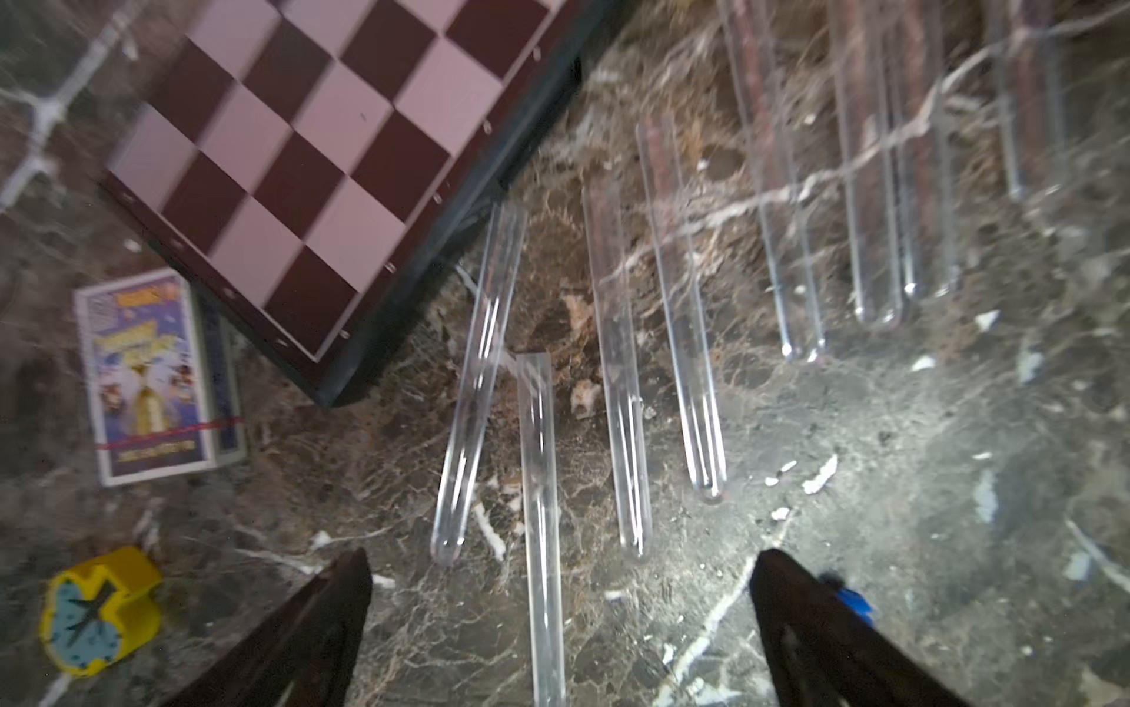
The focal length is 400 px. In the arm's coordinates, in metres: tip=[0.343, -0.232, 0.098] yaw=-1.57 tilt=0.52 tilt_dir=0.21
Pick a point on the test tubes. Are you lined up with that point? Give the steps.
Test tubes: at (617, 368)
Spot straight below the gripper: (578, 470)
Gap right in the image ≈ 0.017 m
Gap up in the image ≈ 0.043 m
Image right, in the arm's axes = (cos(yaw), sin(yaw)) = (cos(-1.57), sin(-1.57)) = (0.001, -1.000)
Image up, in the arm's axes = (-sin(yaw), cos(yaw)) = (1.000, 0.001)
Move = gap right * image right + gap up * image up = 0.017 * (0.001, -1.000) + 0.043 * (1.000, 0.001) = (0.043, -0.017) m
Goal = tip + move = (0.343, -0.232) + (0.043, -0.017) = (0.386, -0.249) m
Distance to move = sqrt(0.043^2 + (-0.017)^2) = 0.046 m
Lined up (within 0.02 m)? 0.046 >= 0.02, so no
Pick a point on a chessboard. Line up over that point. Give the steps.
Chessboard: at (316, 139)
Spot straight below the gripper: (578, 470)
Gap right in the image ≈ -0.104 m
Gap up in the image ≈ 0.131 m
Image right, in the arm's axes = (cos(yaw), sin(yaw)) = (cos(-1.57), sin(-1.57)) = (0.001, -1.000)
Image up, in the arm's axes = (-sin(yaw), cos(yaw)) = (1.000, 0.001)
Move = gap right * image right + gap up * image up = -0.104 * (0.001, -1.000) + 0.131 * (1.000, 0.001) = (0.131, 0.104) m
Goal = tip + move = (0.343, -0.232) + (0.131, 0.104) = (0.474, -0.128) m
Distance to move = sqrt(0.131^2 + 0.104^2) = 0.167 m
Already lined up (within 0.02 m)? 0.167 >= 0.02, so no
